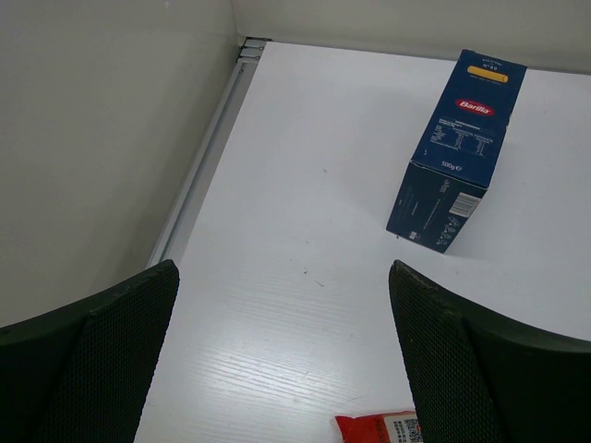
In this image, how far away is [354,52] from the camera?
637mm

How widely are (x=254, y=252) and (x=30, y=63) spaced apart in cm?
28.3

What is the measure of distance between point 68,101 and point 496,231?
1.619ft

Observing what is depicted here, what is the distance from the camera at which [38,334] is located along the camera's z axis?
76 millimetres

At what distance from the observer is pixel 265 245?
0.457 metres

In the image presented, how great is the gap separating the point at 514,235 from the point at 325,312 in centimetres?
26.1

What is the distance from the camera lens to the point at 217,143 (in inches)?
21.74

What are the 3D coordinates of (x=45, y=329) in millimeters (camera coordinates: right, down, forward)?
(-56, 24, 81)

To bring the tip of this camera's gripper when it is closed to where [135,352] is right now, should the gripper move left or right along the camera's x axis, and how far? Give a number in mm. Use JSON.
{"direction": "left", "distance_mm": 44}

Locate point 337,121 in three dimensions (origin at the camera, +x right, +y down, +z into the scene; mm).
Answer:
(64, -159, 557)

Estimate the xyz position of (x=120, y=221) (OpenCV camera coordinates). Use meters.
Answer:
(-0.207, -0.004, 0.427)

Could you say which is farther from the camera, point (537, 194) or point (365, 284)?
point (537, 194)

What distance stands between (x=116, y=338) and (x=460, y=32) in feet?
2.269

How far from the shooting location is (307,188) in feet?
1.630

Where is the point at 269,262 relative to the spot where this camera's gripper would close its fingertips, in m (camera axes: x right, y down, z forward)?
(-0.026, 0.029, 0.296)

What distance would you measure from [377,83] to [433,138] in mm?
282

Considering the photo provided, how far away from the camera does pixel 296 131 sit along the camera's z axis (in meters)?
0.549

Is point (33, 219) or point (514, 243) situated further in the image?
point (514, 243)

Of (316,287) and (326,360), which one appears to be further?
(316,287)

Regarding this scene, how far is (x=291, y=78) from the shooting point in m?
0.607

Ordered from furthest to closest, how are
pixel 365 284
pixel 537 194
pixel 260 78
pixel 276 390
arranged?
pixel 260 78, pixel 537 194, pixel 365 284, pixel 276 390

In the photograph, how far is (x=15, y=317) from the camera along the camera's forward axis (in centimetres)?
30.7

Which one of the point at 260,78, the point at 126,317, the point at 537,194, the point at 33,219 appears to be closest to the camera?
the point at 126,317

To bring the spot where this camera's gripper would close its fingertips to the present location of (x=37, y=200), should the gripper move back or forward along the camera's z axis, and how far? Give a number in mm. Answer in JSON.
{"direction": "forward", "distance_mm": 159}

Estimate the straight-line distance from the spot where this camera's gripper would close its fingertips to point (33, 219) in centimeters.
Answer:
27.1

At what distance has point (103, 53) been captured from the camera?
353mm

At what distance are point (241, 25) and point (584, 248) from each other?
645 mm
